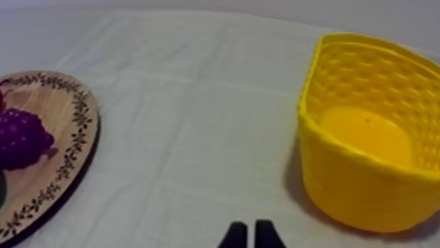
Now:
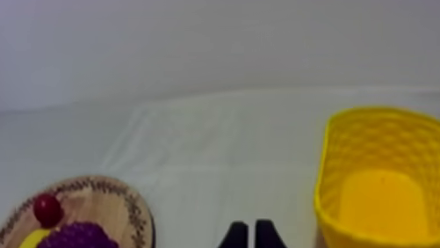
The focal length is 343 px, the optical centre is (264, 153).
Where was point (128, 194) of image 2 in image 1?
[79, 92]
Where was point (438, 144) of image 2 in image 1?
[435, 93]
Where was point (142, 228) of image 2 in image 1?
[86, 126]
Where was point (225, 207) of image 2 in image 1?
[185, 118]
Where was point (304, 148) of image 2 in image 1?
[284, 74]
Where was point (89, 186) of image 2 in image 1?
[38, 81]
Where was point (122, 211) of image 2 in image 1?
[68, 108]
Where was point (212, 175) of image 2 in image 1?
[176, 84]
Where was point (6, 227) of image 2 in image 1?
out of view
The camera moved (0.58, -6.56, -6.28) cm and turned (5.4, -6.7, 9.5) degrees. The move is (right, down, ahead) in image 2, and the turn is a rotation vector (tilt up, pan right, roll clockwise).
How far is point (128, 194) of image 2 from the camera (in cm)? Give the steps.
In image 1: (79, 92)
Lens distortion: too large to triangulate
Depth by eye ≈ 47.3 cm
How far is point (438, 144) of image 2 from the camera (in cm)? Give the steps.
In image 1: (435, 93)
Lens distortion: too large to triangulate
Depth by eye ≈ 42.7 cm
